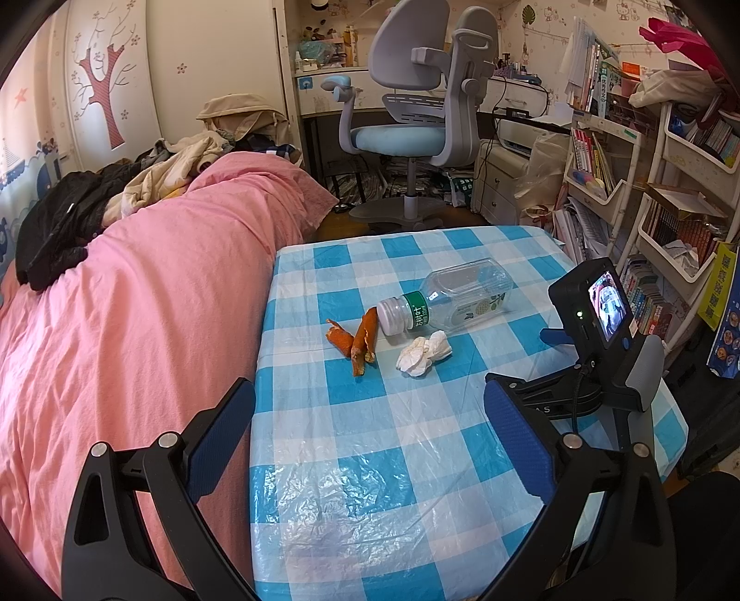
the point at (322, 483) depth value (m) = 0.196
larger camera distance the point at (347, 224) or the point at (312, 396) = point at (347, 224)
larger camera distance the point at (402, 84) or the point at (246, 374) = point at (402, 84)
camera-to-point at (158, 286) distance (m) = 0.313
camera-to-point at (572, 289) distance (m) = 0.155
line length the point at (572, 289) to the point at (402, 84) (m) = 0.662
